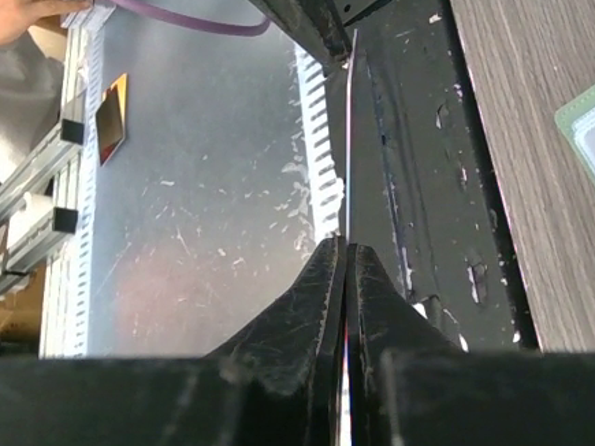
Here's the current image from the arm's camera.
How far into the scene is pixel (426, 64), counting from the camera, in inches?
14 in
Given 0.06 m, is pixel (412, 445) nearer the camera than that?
Yes
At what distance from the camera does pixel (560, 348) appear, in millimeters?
262 mm
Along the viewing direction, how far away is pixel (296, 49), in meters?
0.45 m
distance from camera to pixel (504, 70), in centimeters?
31 cm
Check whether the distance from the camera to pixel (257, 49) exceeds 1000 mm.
No
